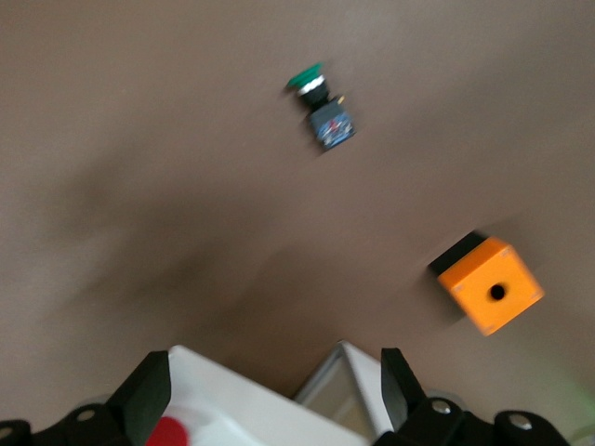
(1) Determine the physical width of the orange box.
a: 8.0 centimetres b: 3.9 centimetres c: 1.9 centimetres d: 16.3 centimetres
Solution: a
